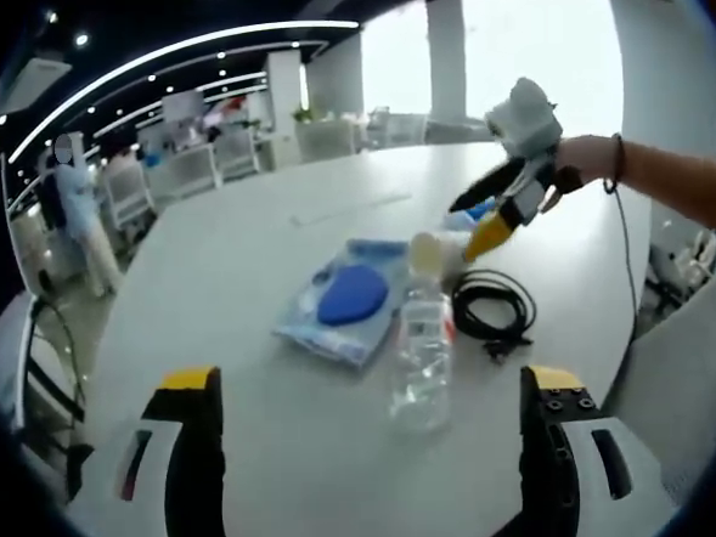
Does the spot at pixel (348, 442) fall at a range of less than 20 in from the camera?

Yes.

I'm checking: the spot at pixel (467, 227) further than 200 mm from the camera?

Yes.

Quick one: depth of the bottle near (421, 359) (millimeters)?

That's 196 mm.

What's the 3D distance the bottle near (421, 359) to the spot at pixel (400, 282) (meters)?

Roughly 0.150 m in a straight line.

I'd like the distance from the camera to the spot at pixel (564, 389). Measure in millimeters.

It's 67 mm away.

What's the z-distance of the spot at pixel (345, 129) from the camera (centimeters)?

The spot at pixel (345, 129) sits about 178.3 cm away.

